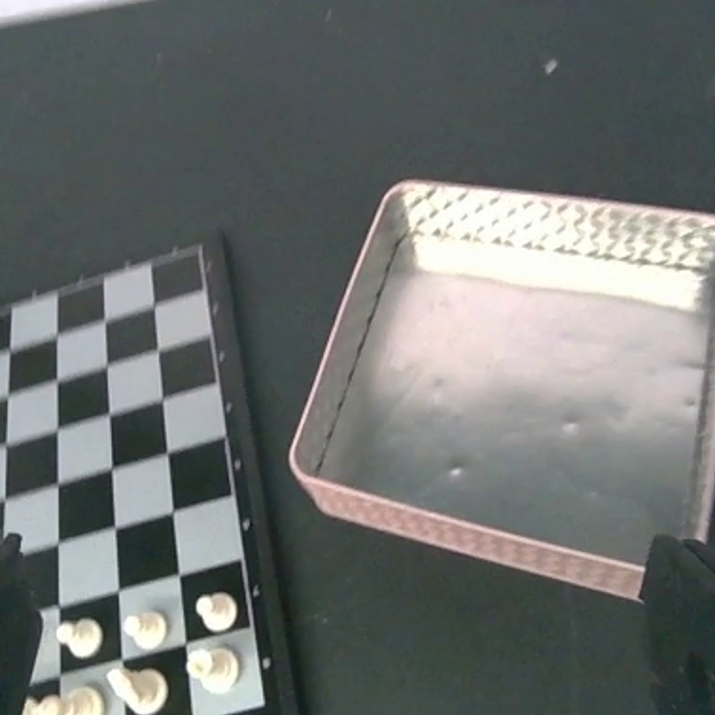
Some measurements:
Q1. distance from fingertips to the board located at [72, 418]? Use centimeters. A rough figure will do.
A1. 34 cm

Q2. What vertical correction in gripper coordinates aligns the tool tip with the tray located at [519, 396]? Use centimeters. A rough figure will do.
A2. Down 12 cm

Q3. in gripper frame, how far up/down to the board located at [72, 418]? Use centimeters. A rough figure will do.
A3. Down 15 cm

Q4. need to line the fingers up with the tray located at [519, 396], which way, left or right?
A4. Right

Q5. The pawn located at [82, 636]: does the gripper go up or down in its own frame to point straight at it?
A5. Down

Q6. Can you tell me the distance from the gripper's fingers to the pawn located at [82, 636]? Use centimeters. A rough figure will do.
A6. 29 cm

